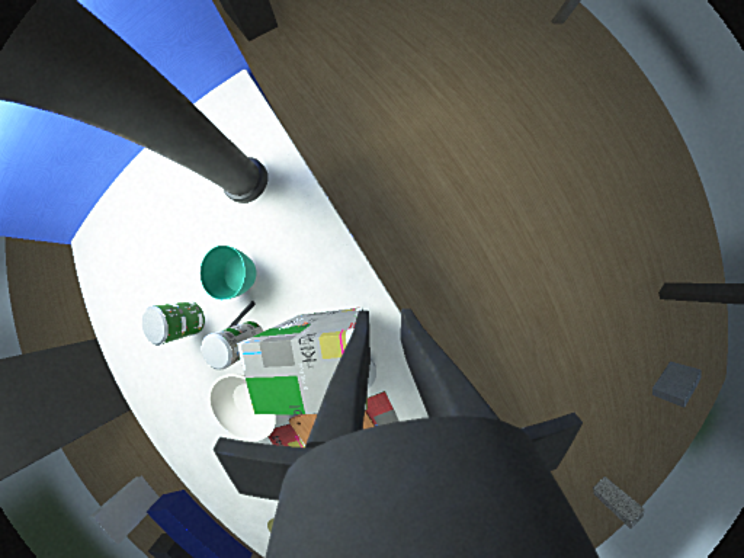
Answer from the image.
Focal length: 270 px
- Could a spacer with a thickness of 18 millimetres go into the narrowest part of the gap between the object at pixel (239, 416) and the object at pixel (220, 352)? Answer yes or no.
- Yes.
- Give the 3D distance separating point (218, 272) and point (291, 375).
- 310 millimetres.
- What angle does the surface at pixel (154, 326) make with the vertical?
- 90 degrees.
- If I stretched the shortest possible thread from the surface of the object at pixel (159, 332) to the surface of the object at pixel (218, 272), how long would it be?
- 65 millimetres.
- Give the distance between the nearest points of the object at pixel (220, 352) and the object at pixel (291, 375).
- 68 millimetres.
